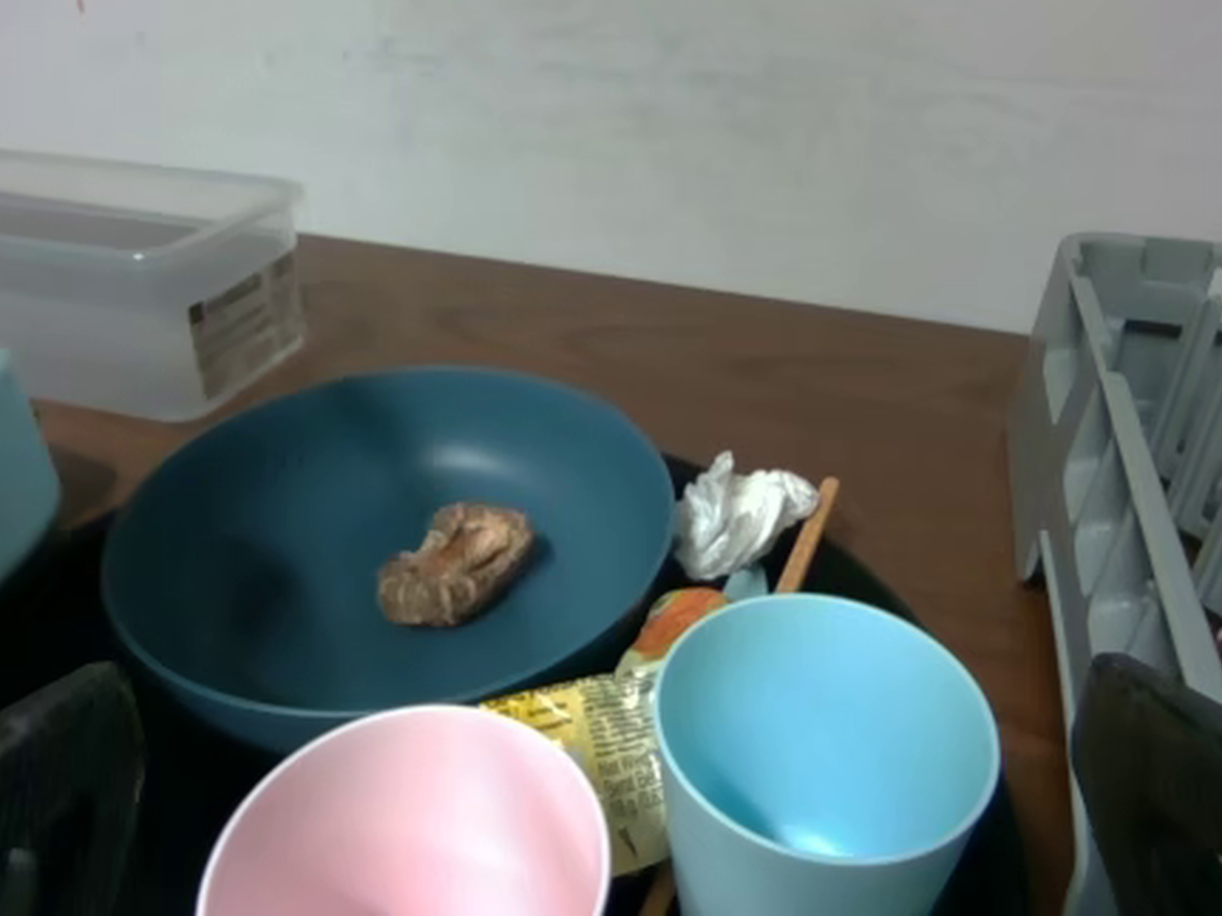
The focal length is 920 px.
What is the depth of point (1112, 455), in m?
0.303
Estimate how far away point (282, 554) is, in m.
0.373
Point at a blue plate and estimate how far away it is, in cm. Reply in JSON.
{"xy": [259, 531], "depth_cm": 37.7}
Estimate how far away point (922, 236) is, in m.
0.575
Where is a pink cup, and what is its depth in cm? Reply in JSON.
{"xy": [429, 815], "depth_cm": 21.2}
